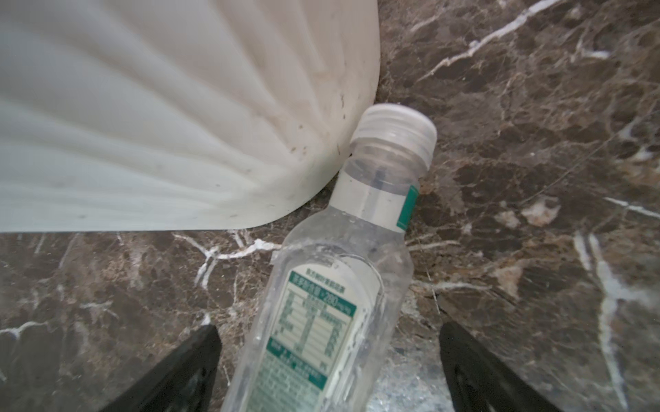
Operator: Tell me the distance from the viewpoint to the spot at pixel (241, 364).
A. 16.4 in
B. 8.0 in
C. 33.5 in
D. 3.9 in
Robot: D
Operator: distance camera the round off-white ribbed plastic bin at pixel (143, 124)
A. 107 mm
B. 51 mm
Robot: B
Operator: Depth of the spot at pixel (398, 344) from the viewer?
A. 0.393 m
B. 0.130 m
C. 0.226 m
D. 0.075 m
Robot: B
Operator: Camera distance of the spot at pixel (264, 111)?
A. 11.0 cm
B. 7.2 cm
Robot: B
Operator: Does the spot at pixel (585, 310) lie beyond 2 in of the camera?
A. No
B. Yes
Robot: B
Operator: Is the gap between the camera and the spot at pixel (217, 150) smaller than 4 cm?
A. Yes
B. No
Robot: B
